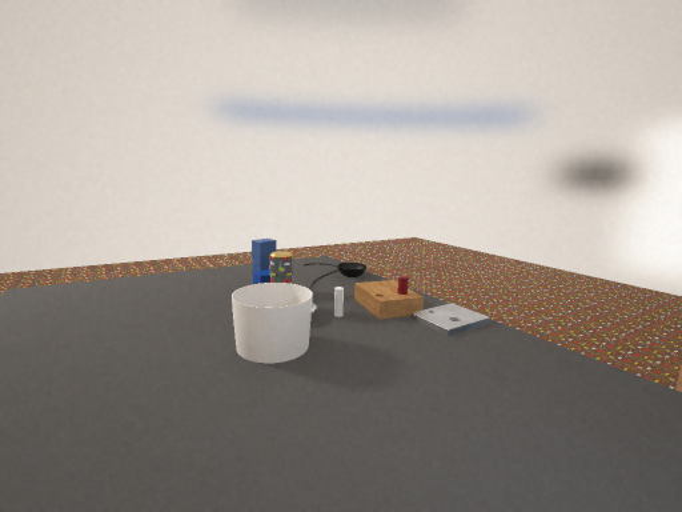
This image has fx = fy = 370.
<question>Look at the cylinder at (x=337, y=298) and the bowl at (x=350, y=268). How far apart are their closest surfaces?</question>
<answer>Approx. 0.296m.</answer>
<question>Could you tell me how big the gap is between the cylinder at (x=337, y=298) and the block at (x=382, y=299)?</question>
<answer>Approx. 0.072m.</answer>
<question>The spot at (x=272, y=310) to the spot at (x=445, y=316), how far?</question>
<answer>Approx. 0.417m.</answer>
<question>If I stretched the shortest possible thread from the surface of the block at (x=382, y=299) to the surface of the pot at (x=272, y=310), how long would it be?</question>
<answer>Approx. 0.190m.</answer>
